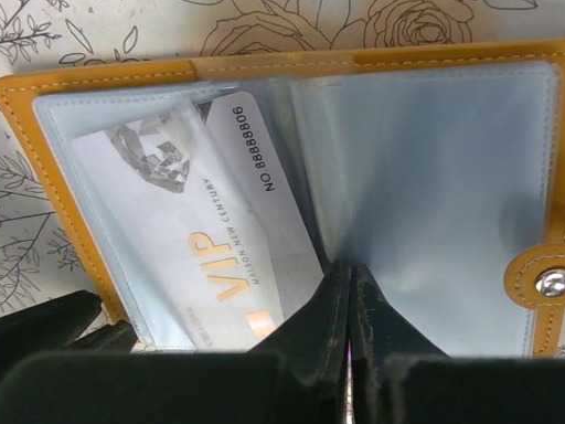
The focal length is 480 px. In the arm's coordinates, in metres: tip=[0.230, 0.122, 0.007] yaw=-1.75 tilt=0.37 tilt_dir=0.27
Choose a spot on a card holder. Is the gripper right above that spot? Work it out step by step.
Card holder: pixel (347, 102)
Going straight down, the gripper lands at: (353, 263)
Offset right in the picture: about 0.000 m
Offset up in the picture: about 0.055 m
Picture right, in the arm's axes = (cos(yaw), sin(yaw)) = (cos(-1.75), sin(-1.75)) = (-0.178, -0.984)
Picture up, in the arm's axes = (-sin(yaw), cos(yaw)) = (0.984, -0.178)
Move = offset right * picture right + offset up * picture up = 0.000 * (-0.178, -0.984) + 0.055 * (0.984, -0.178) = (0.054, -0.010) m
New position = tip + move = (0.230, 0.122) + (0.054, -0.010) = (0.284, 0.112) m
Length of the move = sqrt(0.054^2 + (-0.010)^2) = 0.055 m
Lined up (within 0.02 m)? 0.055 >= 0.02, so no
